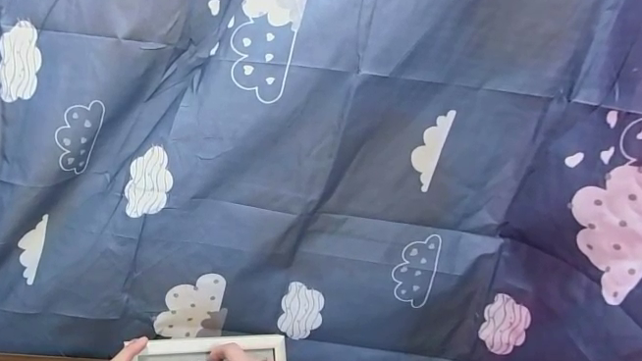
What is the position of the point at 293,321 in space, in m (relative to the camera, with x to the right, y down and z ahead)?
(-0.047, 0.275, 0.817)

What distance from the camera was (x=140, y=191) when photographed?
0.680 meters

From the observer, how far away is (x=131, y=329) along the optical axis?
2.463 ft

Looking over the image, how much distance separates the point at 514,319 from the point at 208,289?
50.0 cm

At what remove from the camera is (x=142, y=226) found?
2.254ft

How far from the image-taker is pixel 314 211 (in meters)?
0.758

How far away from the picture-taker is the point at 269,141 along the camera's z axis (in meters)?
0.705

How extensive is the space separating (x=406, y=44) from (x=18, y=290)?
28.46 inches

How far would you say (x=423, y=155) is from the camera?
797 millimetres

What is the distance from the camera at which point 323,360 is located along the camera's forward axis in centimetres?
85.2

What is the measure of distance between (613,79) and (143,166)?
62.0 centimetres

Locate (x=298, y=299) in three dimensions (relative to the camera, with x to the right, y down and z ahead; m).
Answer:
(-0.038, 0.227, 0.805)

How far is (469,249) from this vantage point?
833 mm

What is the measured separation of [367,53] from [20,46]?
477mm

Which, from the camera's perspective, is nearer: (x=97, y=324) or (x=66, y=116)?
(x=66, y=116)

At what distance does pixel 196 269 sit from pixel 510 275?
19.91 inches

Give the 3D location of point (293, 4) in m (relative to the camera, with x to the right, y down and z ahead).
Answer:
(-0.043, -0.271, 0.684)

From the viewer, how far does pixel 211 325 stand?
78.8 centimetres

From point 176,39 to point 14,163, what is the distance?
0.307m
